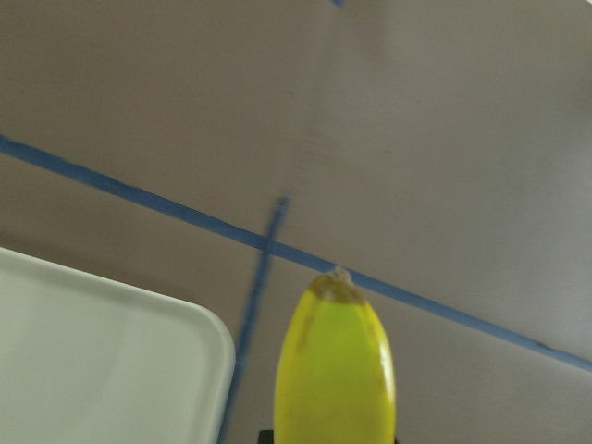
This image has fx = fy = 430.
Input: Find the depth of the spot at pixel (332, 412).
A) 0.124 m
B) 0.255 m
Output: A
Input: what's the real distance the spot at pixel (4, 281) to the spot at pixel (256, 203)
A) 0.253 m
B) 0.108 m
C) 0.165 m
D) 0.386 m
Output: C
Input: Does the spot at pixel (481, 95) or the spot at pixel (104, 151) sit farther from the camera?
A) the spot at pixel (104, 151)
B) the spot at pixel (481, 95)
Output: B
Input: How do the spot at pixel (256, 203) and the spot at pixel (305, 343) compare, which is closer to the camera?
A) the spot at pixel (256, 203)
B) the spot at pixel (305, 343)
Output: B
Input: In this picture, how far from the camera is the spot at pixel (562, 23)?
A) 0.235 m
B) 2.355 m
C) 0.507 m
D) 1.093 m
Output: C
